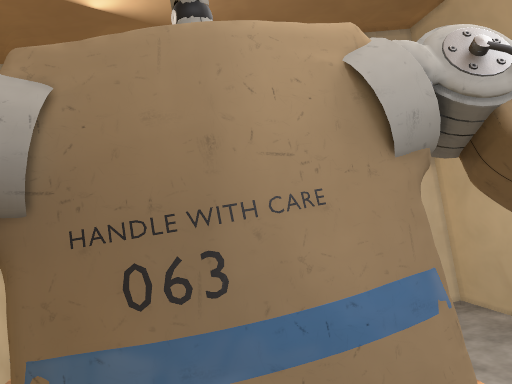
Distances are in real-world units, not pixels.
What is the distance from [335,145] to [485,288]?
3722mm

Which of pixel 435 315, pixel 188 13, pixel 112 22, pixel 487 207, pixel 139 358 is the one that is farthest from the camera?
pixel 487 207

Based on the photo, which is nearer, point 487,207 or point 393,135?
point 393,135

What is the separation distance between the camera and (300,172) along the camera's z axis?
27.6cm

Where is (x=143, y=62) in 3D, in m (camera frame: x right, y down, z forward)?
(-0.082, -0.094, 0.277)

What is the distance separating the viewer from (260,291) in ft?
0.812

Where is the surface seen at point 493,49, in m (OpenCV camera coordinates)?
(0.200, -0.120, 0.320)

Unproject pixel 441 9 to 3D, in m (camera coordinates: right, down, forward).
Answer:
(1.613, -1.587, 3.298)

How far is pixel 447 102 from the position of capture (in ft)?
1.074

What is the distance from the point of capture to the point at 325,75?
0.311m

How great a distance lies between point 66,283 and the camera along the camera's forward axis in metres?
0.249

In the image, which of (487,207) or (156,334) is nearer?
(156,334)

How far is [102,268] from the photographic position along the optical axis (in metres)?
0.249

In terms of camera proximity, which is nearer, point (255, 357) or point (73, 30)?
point (255, 357)

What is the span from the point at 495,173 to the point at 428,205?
142.86 inches

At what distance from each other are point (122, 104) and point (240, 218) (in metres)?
0.118

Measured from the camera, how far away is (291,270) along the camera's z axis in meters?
0.255

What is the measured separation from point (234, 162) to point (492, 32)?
10.59 inches

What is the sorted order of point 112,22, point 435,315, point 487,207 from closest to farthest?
point 435,315
point 112,22
point 487,207

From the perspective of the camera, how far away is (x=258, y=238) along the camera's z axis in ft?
0.834

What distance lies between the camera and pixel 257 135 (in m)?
0.273

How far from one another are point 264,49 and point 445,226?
12.734 feet

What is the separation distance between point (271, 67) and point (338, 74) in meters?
0.062
